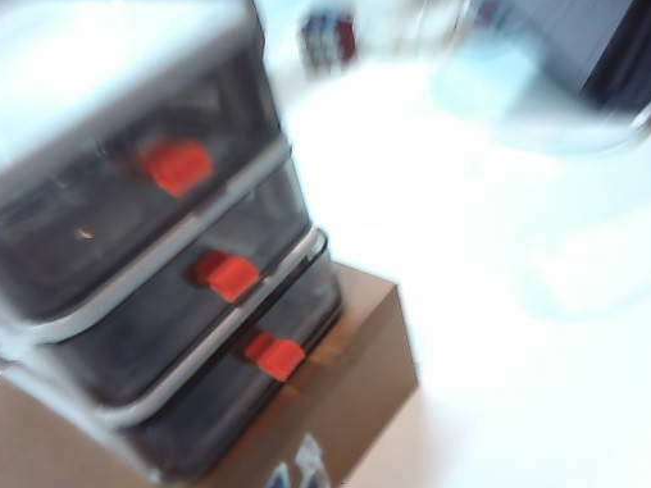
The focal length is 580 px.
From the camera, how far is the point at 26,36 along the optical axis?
0.859 ft

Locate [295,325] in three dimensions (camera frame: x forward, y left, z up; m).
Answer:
(0.274, 0.014, -0.039)

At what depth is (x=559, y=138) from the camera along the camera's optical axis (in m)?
0.536

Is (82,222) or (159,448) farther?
(159,448)

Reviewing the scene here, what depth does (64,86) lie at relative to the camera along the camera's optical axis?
196 mm

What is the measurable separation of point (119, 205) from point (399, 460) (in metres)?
0.223

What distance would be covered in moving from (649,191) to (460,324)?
0.642 feet

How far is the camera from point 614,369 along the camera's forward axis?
343 millimetres

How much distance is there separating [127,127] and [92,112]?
0.014 m

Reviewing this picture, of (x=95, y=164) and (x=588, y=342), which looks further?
(x=588, y=342)

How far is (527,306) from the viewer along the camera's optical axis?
0.397 m

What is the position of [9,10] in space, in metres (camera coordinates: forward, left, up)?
(0.313, 0.162, 0.120)

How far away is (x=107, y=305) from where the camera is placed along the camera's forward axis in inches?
8.05

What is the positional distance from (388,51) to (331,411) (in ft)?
1.931

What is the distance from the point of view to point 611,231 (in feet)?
1.410

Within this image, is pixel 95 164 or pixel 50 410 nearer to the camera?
pixel 95 164

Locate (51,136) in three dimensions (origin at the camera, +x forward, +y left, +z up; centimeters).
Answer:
(17.6, 8.0, 3.1)

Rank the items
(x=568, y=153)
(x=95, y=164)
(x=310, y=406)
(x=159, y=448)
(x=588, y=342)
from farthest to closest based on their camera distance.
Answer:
1. (x=568, y=153)
2. (x=588, y=342)
3. (x=310, y=406)
4. (x=159, y=448)
5. (x=95, y=164)

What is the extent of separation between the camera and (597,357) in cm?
35.2

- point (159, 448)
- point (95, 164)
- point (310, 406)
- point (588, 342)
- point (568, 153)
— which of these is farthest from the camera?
point (568, 153)

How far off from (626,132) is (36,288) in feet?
1.645

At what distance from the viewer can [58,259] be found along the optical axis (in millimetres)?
191

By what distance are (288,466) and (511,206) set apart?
0.293m
